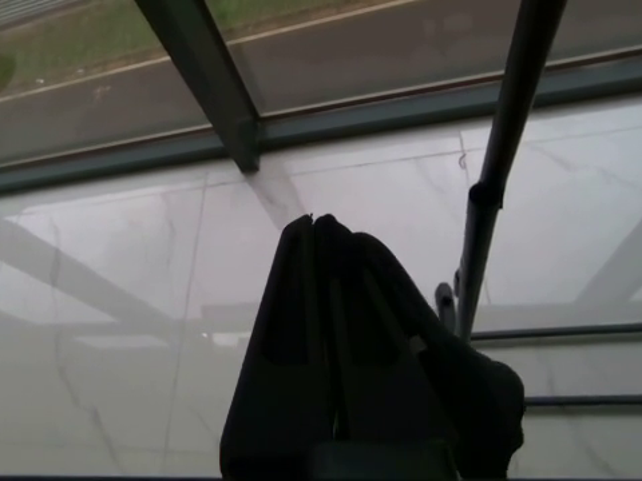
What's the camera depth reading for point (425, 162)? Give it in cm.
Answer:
121.1 cm.
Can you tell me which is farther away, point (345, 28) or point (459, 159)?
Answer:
Point (459, 159).
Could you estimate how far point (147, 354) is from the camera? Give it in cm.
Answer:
112.8 cm.
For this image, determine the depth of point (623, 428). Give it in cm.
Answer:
93.2 cm.
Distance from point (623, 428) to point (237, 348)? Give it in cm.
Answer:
83.1 cm.
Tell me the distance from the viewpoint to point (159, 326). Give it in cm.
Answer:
114.9 cm.
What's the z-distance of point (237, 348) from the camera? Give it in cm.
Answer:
109.2 cm.
